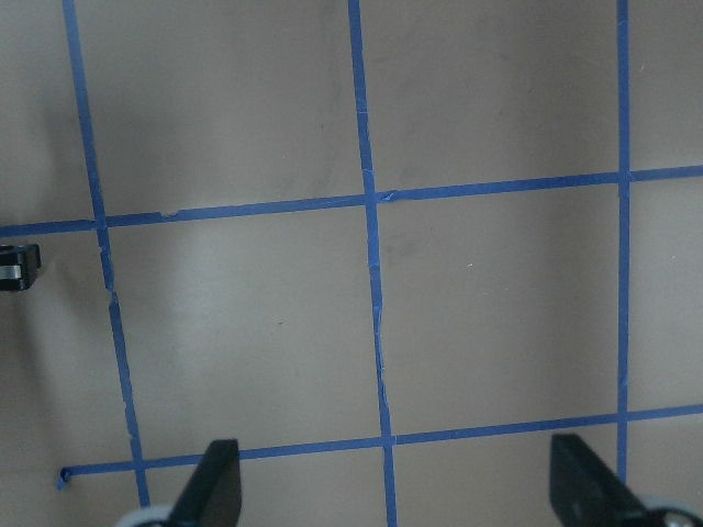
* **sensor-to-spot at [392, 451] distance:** 51.0 centimeters.
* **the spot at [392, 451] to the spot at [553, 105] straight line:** 36.2 centimeters.
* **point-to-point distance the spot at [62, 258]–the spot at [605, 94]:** 51.1 centimeters.
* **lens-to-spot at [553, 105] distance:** 45.5 centimeters.
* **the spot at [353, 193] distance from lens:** 46.2 centimeters.
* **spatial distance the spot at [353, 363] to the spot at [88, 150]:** 30.6 centimeters.
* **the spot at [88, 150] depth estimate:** 44.6 centimeters.
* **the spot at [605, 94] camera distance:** 45.5 centimeters.
